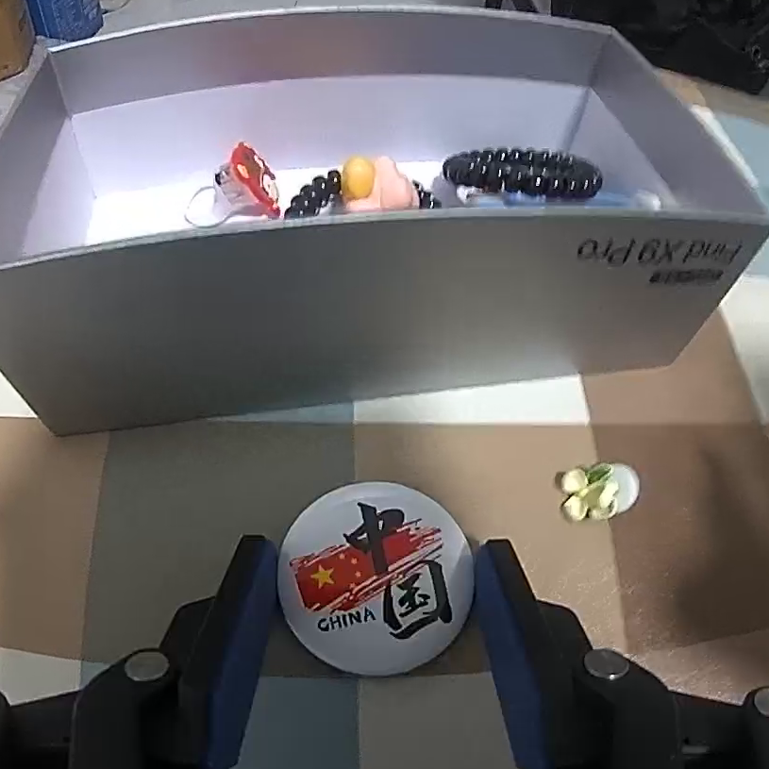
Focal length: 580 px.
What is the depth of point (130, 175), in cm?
17.4
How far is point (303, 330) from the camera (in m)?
0.118
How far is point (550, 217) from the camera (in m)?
0.099
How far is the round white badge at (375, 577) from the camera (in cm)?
12.3
